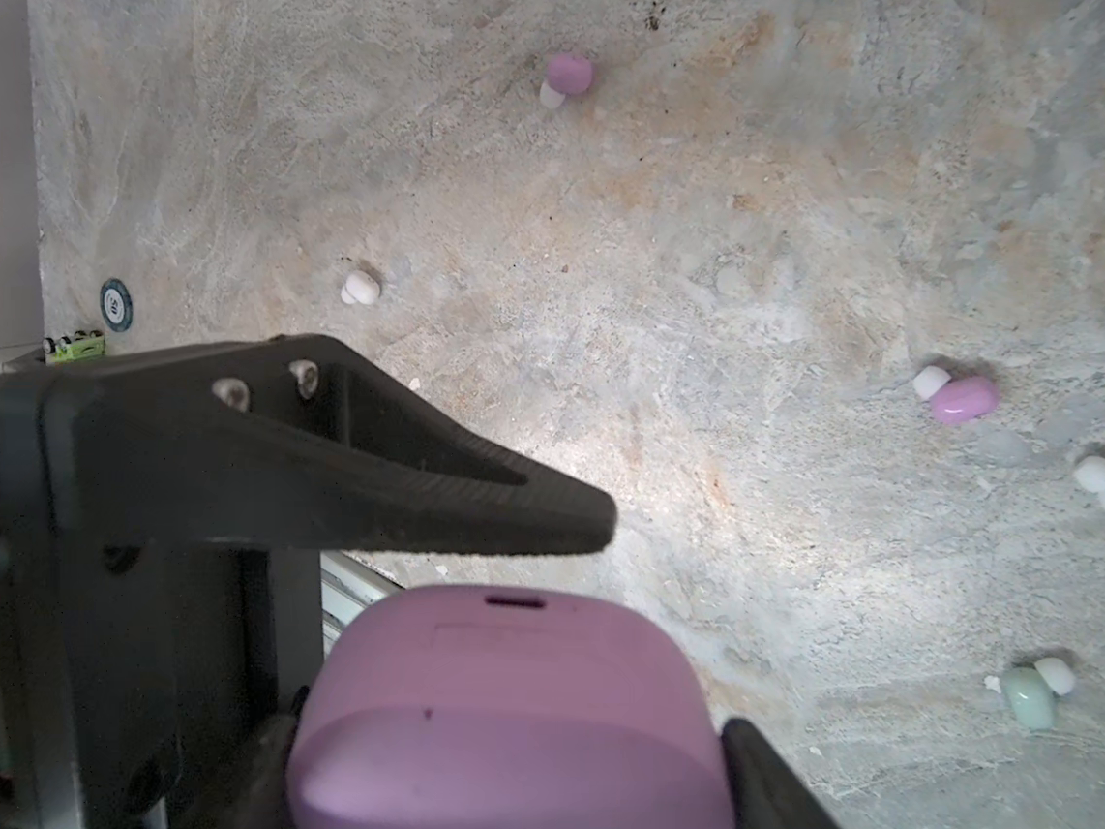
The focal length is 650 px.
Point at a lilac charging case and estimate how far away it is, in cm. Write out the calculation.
Position in the image: (504, 760)
Edges: (294, 741), (722, 763)
Size in pixels = sqrt((722 - 294)^2 + (763 - 741)^2) = 429 px
Real size ≈ 5.6 cm
Depth = focal length * real size / size in pixels = 650 * 5.6 / 429 = 8.5 cm
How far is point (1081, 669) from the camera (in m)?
0.253
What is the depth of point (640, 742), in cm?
8.0
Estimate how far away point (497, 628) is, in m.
0.089
